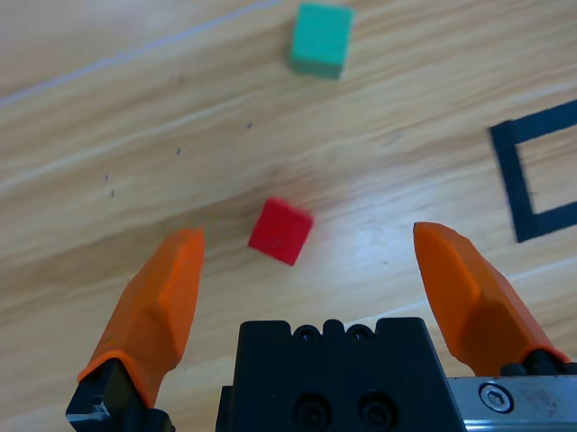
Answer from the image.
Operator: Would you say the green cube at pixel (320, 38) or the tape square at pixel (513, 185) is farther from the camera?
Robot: tape square
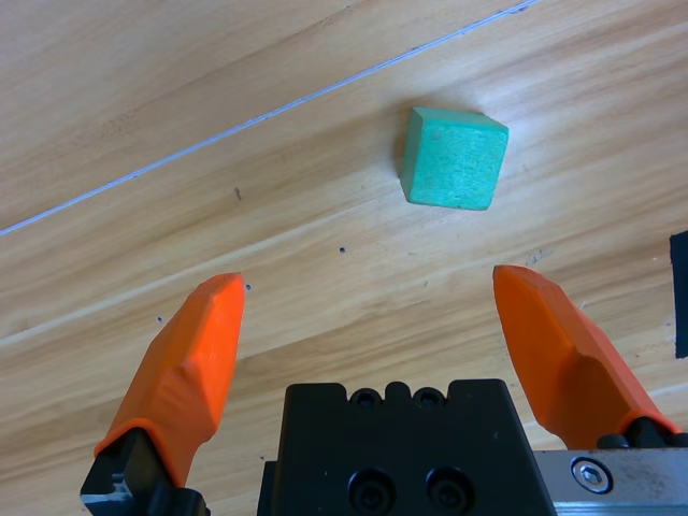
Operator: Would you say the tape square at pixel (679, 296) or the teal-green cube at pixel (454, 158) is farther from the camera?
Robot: tape square
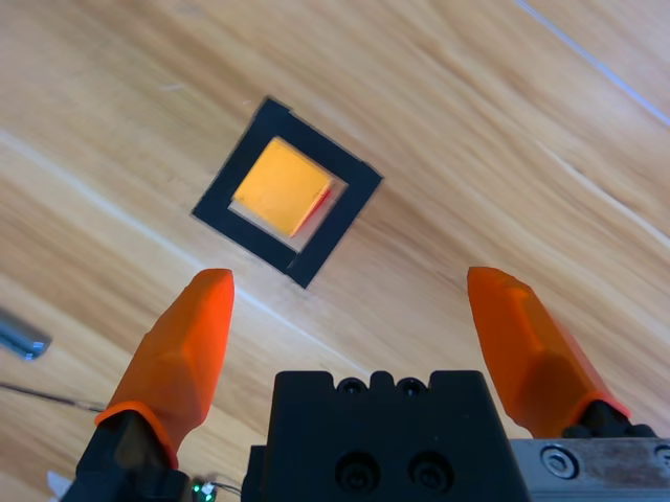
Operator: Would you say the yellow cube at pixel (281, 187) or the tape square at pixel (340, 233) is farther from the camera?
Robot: tape square
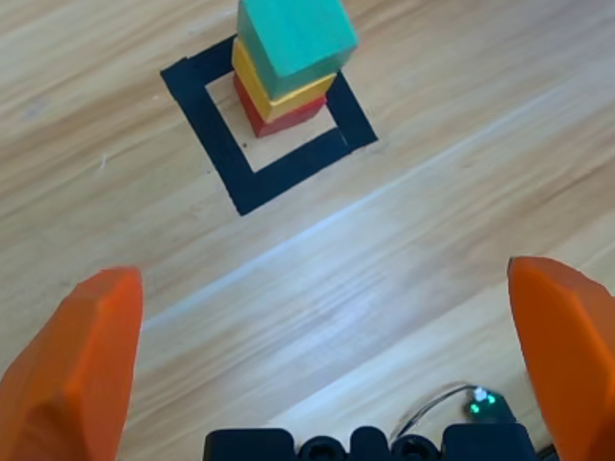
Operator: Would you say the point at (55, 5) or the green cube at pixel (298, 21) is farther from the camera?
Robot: point at (55, 5)
